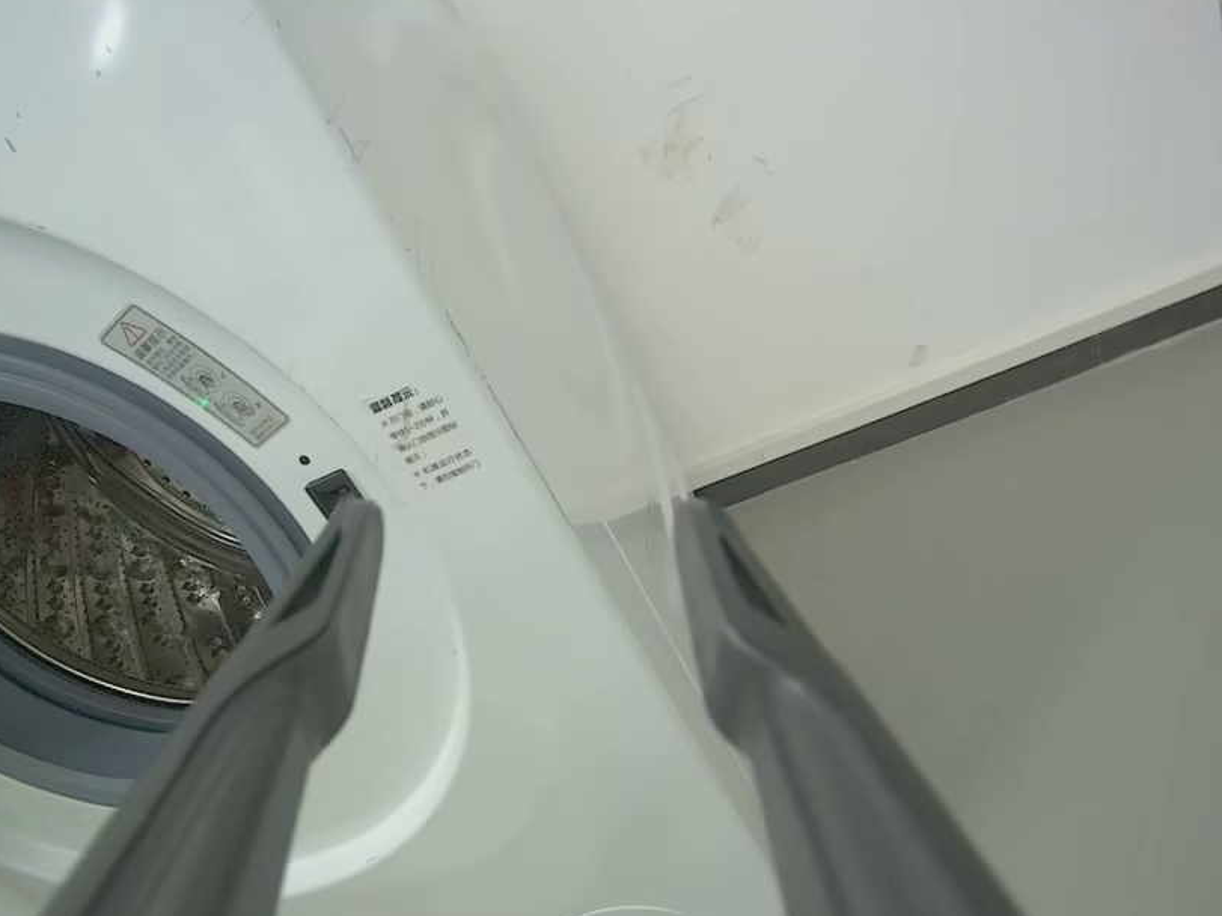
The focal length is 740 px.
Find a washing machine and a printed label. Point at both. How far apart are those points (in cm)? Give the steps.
Washing machine: pixel (71, 268), depth: about 31.1 cm
Printed label: pixel (137, 336), depth: about 32.7 cm
Gap across the image: about 3.3 cm
Depth gap = 32.7 - 31.1 = 1.6 cm
Distance = sqrt(gap across the image^2 + depth gap^2) = sqrt(3.3^2 + 1.6^2) = 3.7 cm
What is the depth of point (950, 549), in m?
0.78
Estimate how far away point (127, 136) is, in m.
0.27
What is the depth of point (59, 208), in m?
0.28
